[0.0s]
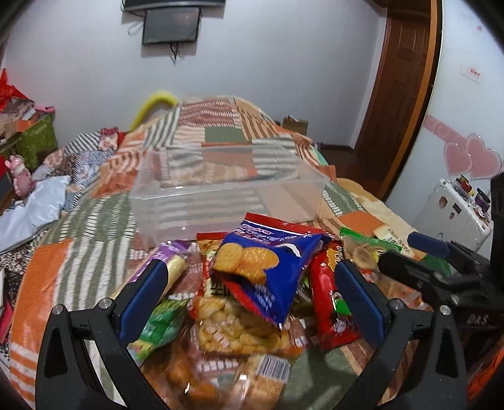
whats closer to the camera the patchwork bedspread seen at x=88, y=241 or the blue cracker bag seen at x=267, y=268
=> The blue cracker bag.
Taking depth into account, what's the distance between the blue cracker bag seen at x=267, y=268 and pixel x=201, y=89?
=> About 1.564 m.
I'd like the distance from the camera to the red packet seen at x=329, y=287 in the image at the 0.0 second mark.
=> About 0.150 m.
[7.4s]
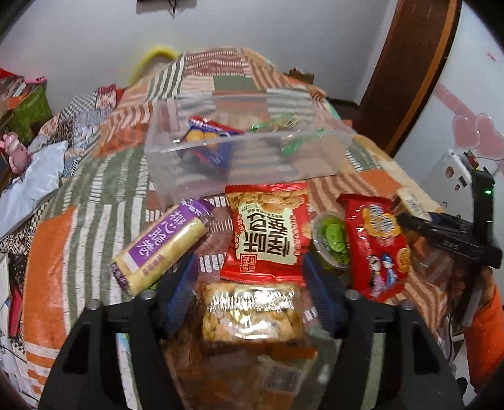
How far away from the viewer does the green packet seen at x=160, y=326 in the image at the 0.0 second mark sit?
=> About 0.121 m.
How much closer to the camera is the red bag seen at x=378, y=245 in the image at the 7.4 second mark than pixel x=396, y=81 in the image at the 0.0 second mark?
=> 1.160 m.
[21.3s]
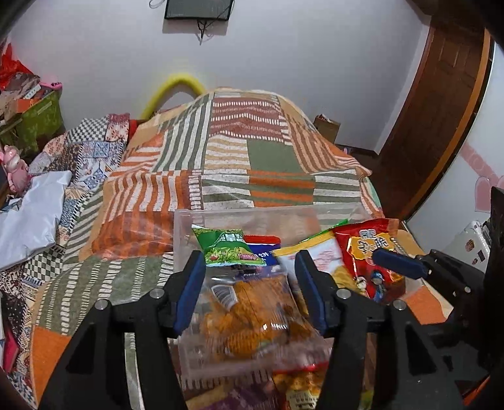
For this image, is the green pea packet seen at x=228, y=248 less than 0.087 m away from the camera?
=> No.
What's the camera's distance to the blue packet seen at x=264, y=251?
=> About 0.227 m.
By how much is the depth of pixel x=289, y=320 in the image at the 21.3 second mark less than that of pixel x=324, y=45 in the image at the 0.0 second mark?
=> 1.183 m.
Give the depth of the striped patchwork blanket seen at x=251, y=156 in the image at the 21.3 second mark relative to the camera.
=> About 0.384 m.
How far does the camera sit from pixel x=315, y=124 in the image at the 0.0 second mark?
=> About 1.872 m.
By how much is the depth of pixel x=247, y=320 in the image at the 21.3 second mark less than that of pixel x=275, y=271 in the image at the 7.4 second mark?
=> 0.045 m.
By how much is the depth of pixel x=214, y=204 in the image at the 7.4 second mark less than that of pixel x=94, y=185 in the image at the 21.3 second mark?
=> 0.330 m.
